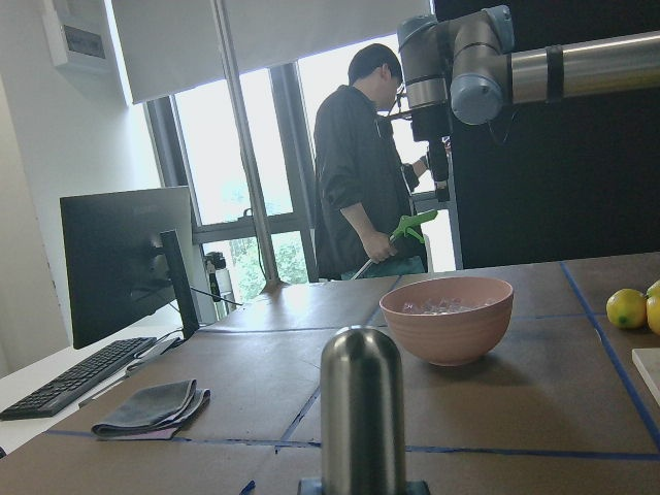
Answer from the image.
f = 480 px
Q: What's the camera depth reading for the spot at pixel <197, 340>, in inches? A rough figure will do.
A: 41
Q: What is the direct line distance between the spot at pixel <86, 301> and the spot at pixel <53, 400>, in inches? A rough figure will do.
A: 10
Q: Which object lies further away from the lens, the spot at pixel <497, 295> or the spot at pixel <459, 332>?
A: spot at pixel <497, 295>
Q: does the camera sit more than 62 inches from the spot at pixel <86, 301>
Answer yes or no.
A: no
